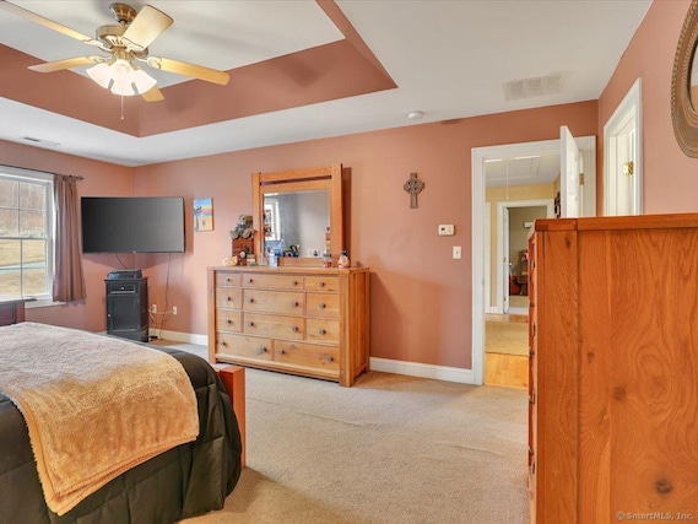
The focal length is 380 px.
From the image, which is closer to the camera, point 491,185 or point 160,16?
point 160,16

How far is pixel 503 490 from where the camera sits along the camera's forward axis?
6.37 ft

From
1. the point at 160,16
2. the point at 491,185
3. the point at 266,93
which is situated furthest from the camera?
the point at 491,185

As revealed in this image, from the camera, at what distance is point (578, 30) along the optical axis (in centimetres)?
209

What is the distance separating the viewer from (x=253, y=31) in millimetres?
2474

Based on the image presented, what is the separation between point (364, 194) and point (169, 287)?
2.94 m

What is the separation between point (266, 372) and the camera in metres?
3.72

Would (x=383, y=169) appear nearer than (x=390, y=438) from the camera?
No

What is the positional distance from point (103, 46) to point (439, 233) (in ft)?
9.19

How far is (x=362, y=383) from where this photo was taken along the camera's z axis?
11.3 ft

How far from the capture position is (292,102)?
3060mm

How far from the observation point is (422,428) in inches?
101

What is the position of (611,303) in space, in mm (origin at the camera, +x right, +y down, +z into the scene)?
(729, 116, 1092)

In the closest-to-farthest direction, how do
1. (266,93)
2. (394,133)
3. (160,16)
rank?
(160,16) → (266,93) → (394,133)

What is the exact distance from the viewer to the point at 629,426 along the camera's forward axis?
1.08 metres

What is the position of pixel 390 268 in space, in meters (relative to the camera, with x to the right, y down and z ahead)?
(0.40, 0.06, 3.73)

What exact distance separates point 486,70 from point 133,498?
118 inches

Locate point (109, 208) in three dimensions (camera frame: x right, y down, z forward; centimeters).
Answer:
(-287, -65, 444)

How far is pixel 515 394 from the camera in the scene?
3.21m

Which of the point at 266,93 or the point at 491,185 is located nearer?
the point at 266,93

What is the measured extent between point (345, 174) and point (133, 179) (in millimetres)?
3224

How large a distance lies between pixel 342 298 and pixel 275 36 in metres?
2.05

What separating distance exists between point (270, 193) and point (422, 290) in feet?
6.27
